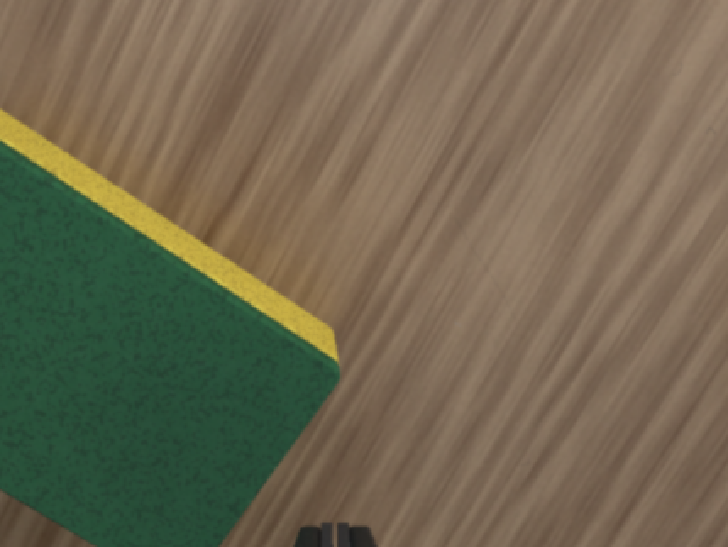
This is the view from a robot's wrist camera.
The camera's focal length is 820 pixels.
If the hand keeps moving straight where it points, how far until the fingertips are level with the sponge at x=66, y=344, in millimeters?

Roughly 55 millimeters

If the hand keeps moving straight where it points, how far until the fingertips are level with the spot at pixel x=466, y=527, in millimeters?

Roughly 93 millimeters

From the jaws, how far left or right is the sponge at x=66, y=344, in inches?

Left: 2.4 inches

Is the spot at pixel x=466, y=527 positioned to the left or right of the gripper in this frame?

Right

